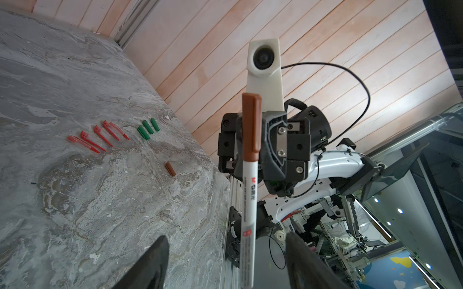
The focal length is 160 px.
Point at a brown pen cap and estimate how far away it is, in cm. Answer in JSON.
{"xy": [251, 98], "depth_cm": 10.3}
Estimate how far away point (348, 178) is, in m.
0.39
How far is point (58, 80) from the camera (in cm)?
33.6
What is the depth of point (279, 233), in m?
0.82
